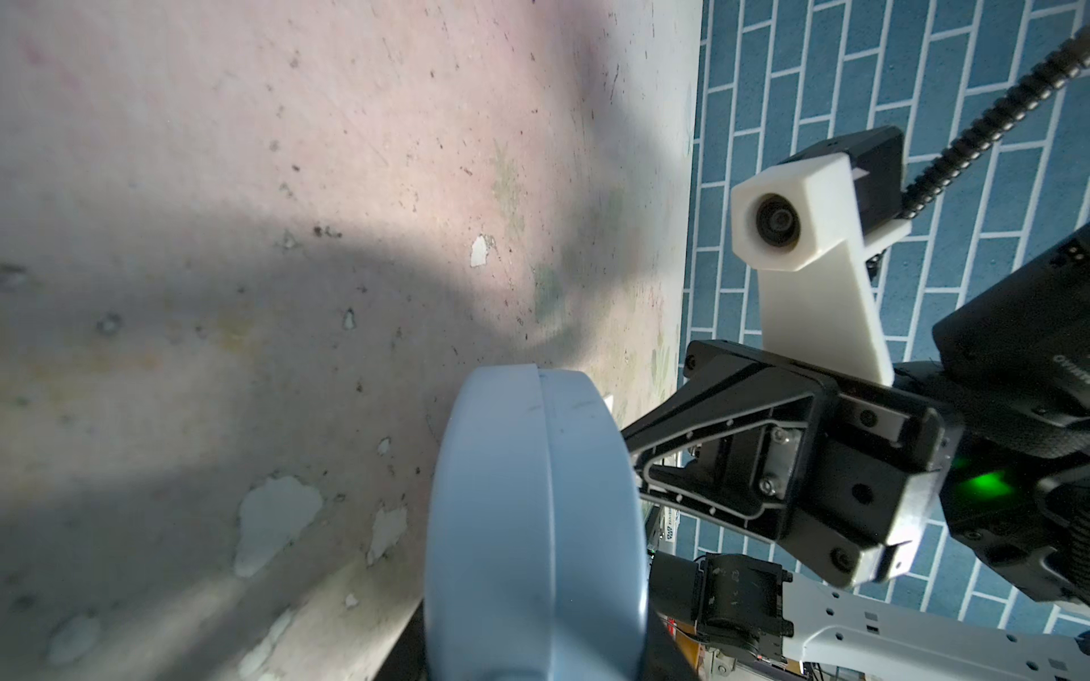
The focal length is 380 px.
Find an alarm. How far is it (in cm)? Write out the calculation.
Position in the image: (531, 518)
Endpoints: (428, 521), (643, 522)
Size in the image = √((643 - 428)² + (522 - 521)²) = 215 px
Physical size ≈ 4.1 cm
Distance from the camera = focal length · physical size / size in the image = 380 · 4.1 / 215 = 7.2 cm
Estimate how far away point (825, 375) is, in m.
0.148
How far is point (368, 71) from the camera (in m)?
0.093
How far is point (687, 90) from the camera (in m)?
0.433
